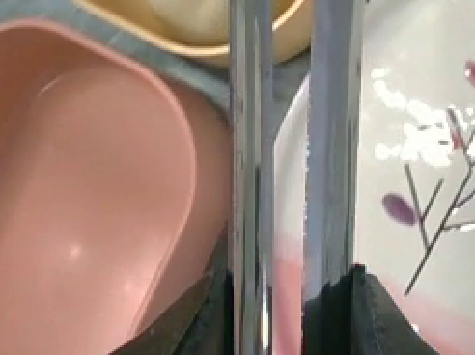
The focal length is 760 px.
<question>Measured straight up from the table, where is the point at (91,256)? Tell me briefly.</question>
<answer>It's 0.0 centimeters up.</answer>
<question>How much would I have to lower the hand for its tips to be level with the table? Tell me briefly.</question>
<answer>The drop is 10.5 centimeters.</answer>
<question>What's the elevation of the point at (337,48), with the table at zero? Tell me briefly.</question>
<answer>Its height is 11.7 centimeters.</answer>
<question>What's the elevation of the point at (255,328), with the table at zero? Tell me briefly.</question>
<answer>It's 11.5 centimeters up.</answer>
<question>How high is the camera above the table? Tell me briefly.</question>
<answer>It's 24.8 centimeters up.</answer>
